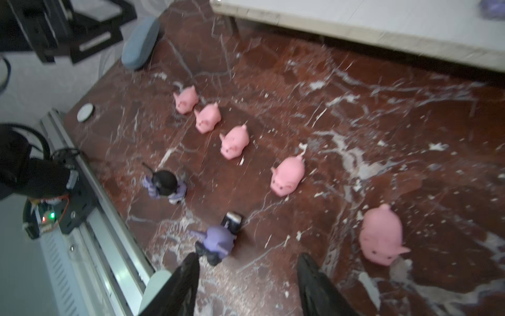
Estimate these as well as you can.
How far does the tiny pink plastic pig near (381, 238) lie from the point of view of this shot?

Somewhere near 15.9 cm.

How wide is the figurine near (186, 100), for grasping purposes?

My estimate is 4.2 cm.

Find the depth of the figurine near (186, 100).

About 31.8 cm from the camera.

